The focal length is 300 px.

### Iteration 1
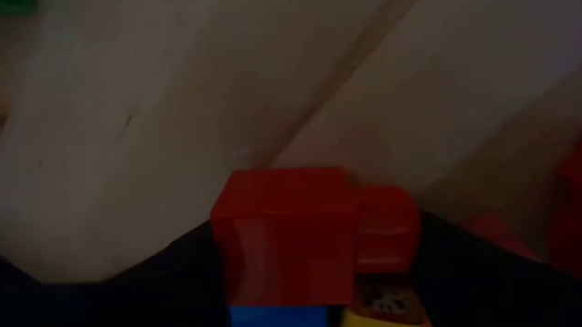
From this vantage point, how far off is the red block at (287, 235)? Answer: 7.6 cm

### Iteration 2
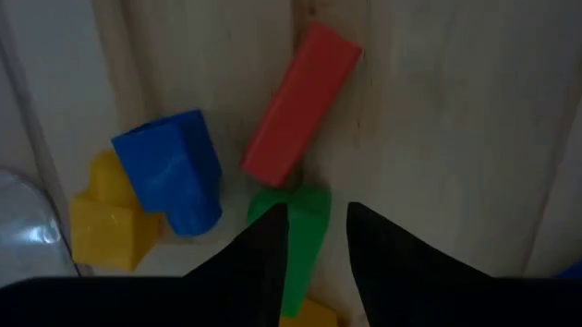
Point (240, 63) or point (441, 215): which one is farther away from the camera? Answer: Point (441, 215)
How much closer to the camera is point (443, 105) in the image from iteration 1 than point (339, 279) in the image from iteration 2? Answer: 9.7 cm
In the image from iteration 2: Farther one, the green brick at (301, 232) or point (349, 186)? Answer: Point (349, 186)
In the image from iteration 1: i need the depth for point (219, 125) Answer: 11.0 cm
